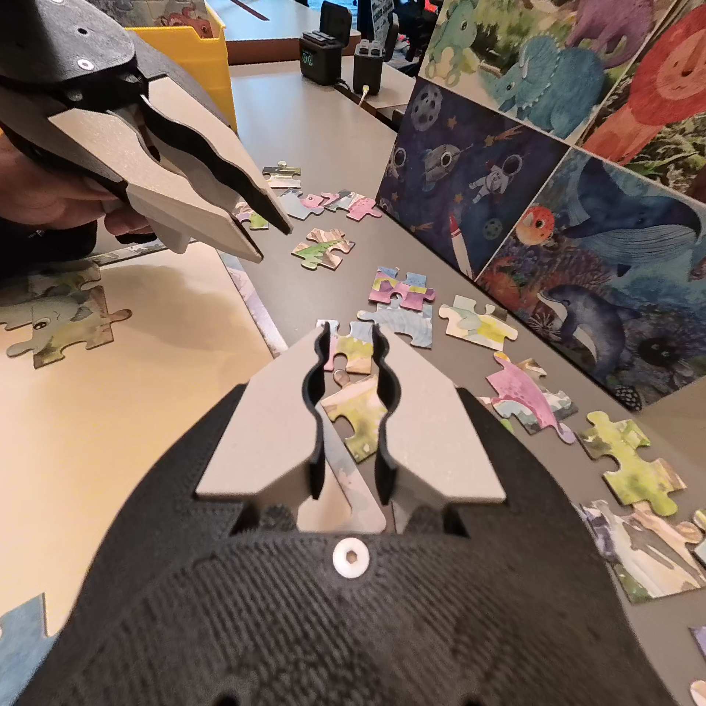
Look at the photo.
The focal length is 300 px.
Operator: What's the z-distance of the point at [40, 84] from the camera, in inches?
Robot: Around 5.1 inches
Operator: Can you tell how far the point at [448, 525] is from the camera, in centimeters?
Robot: Around 6.4 centimeters
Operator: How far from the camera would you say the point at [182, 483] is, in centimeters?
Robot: Around 6.5 centimeters
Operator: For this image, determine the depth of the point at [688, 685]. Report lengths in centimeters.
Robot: Around 13.4 centimeters
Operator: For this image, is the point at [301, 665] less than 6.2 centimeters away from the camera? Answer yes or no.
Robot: Yes
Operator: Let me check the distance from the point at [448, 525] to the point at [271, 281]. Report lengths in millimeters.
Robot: Around 236 millimeters
